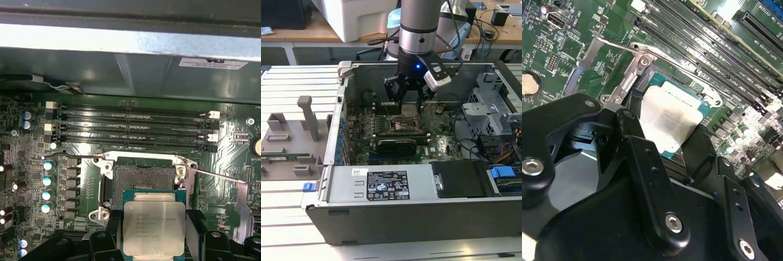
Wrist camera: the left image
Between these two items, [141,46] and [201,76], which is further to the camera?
[201,76]

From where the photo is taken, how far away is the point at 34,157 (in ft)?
0.73

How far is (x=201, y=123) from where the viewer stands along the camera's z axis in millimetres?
204

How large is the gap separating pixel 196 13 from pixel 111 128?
16.0 cm

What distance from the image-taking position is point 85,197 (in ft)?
0.71

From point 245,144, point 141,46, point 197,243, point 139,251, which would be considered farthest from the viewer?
point 245,144

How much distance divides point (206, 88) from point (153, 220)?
0.10 meters

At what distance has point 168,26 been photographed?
0.06 metres

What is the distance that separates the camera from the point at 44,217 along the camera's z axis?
0.22 meters

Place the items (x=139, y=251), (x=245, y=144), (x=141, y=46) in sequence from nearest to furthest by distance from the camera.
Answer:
(x=141, y=46) → (x=139, y=251) → (x=245, y=144)

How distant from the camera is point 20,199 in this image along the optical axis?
0.728 ft

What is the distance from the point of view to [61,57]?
0.12 metres

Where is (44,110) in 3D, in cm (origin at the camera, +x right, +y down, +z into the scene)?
(-8.5, -1.9, 22.1)

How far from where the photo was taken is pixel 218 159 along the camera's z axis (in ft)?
0.69

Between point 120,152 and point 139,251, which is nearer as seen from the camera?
point 139,251

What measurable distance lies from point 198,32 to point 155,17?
0.044 feet

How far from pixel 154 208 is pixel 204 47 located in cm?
11.8

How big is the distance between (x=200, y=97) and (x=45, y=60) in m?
0.14

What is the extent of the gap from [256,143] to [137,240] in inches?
5.52

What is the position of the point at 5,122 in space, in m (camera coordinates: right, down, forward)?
(-0.125, -0.008, 0.224)

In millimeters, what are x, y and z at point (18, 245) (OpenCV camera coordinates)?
(-112, 116, 222)

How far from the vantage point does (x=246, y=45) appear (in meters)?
0.06

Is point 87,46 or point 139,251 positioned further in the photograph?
point 139,251
